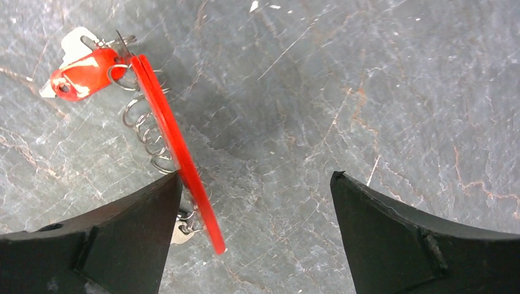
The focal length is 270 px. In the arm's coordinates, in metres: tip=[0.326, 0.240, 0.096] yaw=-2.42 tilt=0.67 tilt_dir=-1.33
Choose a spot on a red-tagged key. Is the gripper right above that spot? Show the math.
Red-tagged key: at (78, 79)
Going straight down, the gripper lands at: (222, 139)
Error right in the image ≈ -0.095 m
Error up in the image ≈ 0.051 m
Image right, in the arm's axes = (cos(yaw), sin(yaw)) = (cos(-2.42), sin(-2.42)) = (-0.751, -0.661)
Image up, in the arm's axes = (-sin(yaw), cos(yaw)) = (0.661, -0.751)
Move = error right * image right + error up * image up = -0.095 * (-0.751, -0.661) + 0.051 * (0.661, -0.751) = (0.105, 0.024) m
New position = tip + move = (0.326, 0.240) + (0.105, 0.024) = (0.431, 0.264) m
Length of the move = sqrt(0.105^2 + 0.024^2) = 0.108 m
Lined up (within 0.02 m)? 0.108 >= 0.02, so no
